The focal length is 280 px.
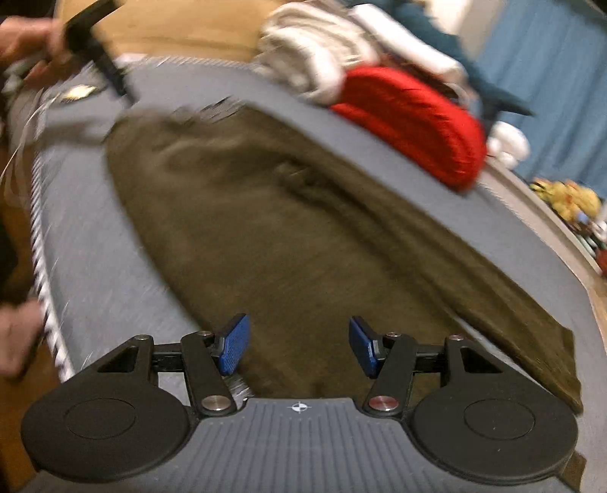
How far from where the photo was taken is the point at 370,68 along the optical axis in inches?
34.25

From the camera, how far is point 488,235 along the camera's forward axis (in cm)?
66.1

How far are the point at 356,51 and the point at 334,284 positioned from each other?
1.030 metres

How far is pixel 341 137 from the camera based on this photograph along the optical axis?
77.3cm

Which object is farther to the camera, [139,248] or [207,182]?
[207,182]

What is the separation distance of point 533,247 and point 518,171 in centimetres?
98.1

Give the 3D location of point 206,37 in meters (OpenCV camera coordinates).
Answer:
(-0.414, -0.967, 0.925)

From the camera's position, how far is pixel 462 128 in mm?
734

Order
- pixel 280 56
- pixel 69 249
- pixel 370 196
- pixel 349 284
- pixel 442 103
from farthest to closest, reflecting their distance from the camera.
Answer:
pixel 280 56 → pixel 442 103 → pixel 370 196 → pixel 349 284 → pixel 69 249

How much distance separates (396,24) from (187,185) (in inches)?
45.49

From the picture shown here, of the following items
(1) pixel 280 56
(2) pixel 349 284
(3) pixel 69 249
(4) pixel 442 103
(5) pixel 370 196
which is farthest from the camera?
(1) pixel 280 56

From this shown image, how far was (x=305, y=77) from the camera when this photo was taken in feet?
3.269

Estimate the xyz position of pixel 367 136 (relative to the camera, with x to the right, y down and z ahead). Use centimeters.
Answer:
(23.5, -42.3, 92.1)

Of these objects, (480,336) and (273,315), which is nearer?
(273,315)

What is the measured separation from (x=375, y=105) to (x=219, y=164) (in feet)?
2.481

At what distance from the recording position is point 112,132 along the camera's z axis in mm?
356

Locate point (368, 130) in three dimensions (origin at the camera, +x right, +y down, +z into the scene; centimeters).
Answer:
(25.1, -46.4, 95.2)

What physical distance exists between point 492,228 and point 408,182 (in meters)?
0.334

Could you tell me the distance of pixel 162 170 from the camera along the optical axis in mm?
320

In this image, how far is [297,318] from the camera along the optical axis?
248 millimetres

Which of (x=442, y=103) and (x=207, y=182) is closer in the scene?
(x=207, y=182)

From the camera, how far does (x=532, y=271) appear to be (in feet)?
2.066

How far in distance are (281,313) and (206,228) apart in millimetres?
119
